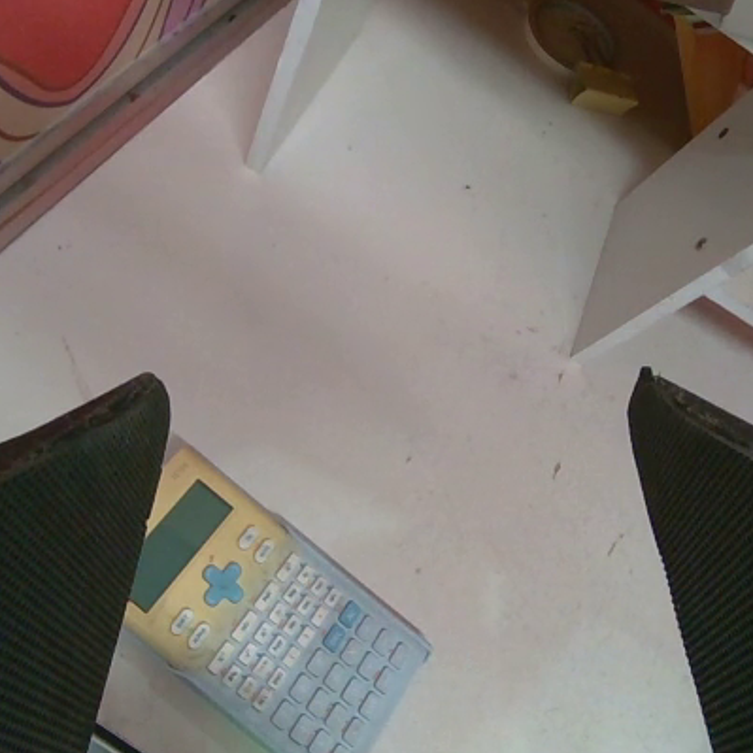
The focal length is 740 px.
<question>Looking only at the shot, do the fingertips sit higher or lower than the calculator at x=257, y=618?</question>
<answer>higher</answer>
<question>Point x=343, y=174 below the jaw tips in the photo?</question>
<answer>no</answer>
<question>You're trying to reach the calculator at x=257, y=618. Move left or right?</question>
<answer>left</answer>
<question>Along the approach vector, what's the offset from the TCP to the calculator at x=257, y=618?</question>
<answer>0.024 m</answer>
